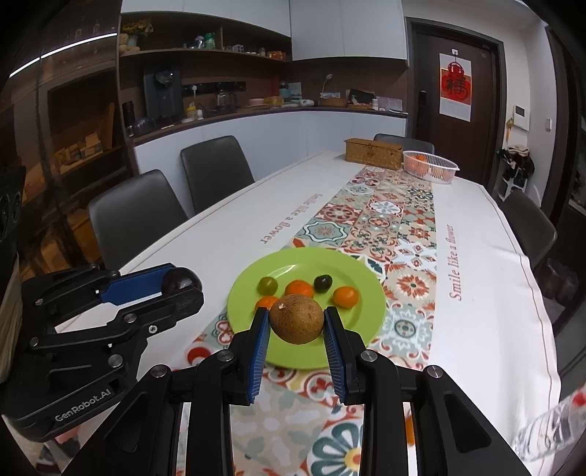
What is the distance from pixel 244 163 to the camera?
1.17 metres

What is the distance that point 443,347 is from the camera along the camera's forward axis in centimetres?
23.9

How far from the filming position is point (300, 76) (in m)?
1.80

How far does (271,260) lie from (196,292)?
0.25 m

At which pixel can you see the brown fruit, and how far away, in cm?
(297, 319), 10.3 cm

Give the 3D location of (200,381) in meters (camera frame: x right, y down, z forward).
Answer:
(-0.032, 0.043, 0.061)

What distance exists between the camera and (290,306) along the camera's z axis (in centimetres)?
10.7

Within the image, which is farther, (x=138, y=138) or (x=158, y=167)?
(x=158, y=167)

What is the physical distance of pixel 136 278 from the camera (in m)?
0.12

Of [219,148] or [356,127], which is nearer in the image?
[219,148]

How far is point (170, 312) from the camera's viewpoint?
104mm

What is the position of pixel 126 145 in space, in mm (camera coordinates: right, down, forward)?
(-766, -484, 720)

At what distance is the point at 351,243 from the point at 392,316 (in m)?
0.18

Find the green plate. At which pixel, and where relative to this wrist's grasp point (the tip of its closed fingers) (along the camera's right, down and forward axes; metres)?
(363, 322), offset (0.085, 0.053, 0.143)

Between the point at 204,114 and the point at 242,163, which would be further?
the point at 204,114

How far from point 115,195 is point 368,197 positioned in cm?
89.9

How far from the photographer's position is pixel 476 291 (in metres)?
0.31

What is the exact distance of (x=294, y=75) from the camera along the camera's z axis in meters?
1.81

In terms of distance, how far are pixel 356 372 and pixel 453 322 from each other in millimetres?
297
